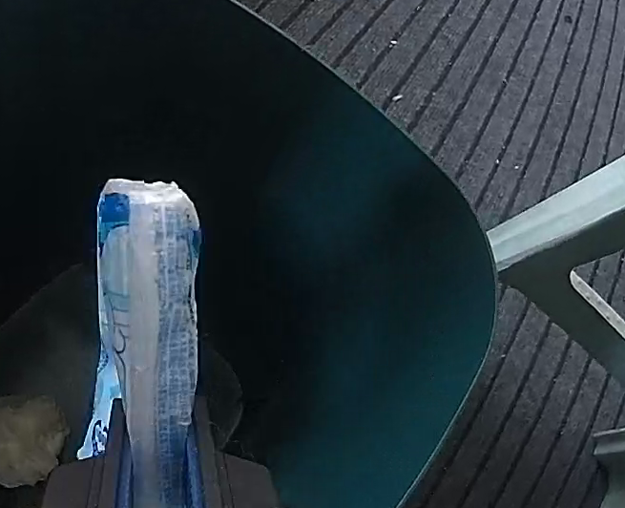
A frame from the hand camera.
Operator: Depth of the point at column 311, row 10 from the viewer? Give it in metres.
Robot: 0.599 metres
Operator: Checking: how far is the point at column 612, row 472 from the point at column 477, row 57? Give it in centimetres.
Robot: 46.9 centimetres
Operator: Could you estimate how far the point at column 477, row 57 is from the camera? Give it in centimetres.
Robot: 65.0 centimetres
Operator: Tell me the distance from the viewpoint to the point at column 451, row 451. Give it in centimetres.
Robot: 47.3 centimetres
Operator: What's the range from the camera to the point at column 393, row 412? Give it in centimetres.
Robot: 21.1 centimetres
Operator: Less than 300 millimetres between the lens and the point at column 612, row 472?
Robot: no
